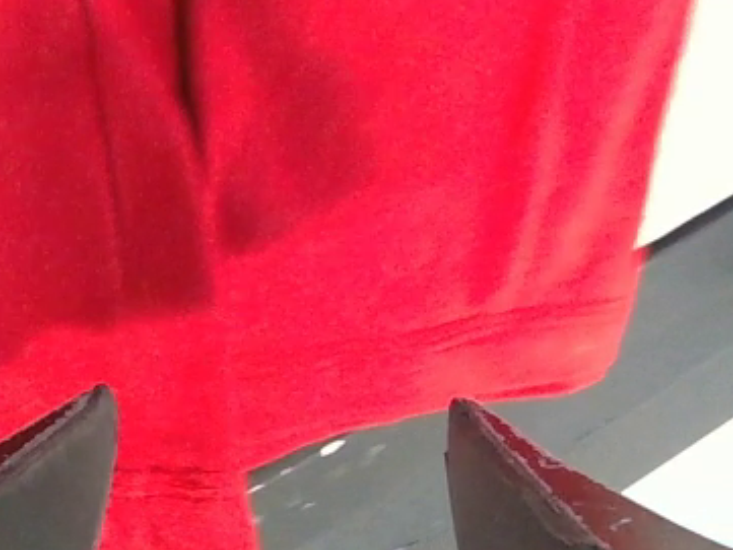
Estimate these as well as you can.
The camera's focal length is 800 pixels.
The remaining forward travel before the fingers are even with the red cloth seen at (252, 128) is 5.1 cm.
